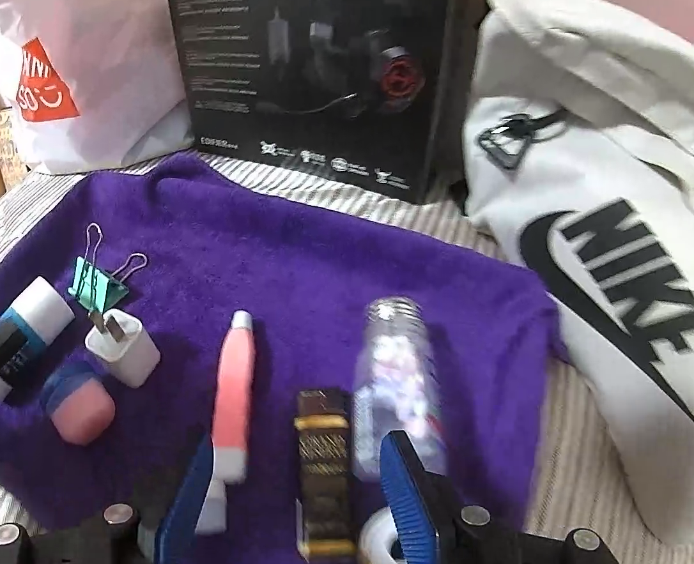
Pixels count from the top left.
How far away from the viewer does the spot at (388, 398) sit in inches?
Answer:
5.9 inches
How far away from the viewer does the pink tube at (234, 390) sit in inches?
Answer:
6.6 inches
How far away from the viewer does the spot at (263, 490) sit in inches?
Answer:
5.9 inches
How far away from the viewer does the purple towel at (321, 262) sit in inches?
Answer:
9.1 inches
